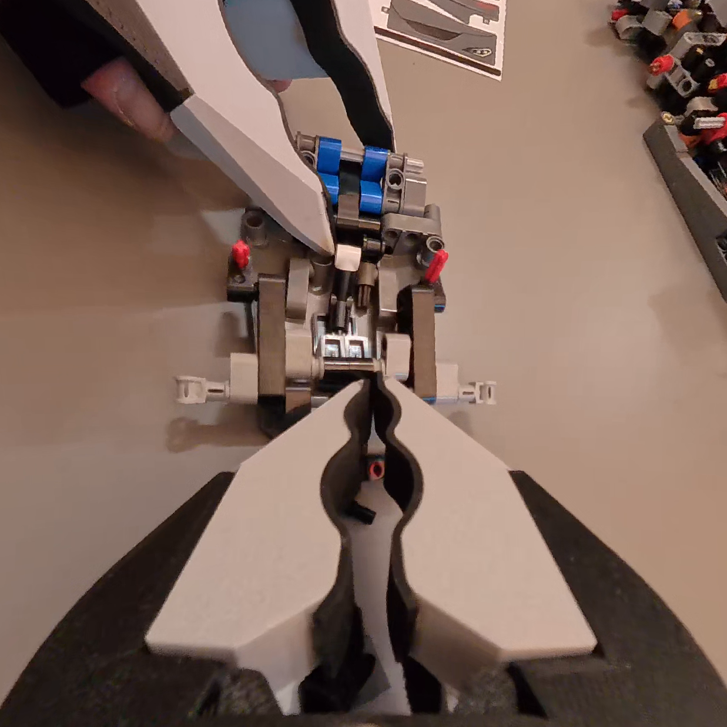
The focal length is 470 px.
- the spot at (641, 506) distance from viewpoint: 0.175 meters
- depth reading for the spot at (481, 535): 0.077 meters
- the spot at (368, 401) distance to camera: 0.128 meters
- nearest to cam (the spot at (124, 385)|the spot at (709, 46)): The spot at (124, 385)
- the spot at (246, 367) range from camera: 0.145 meters
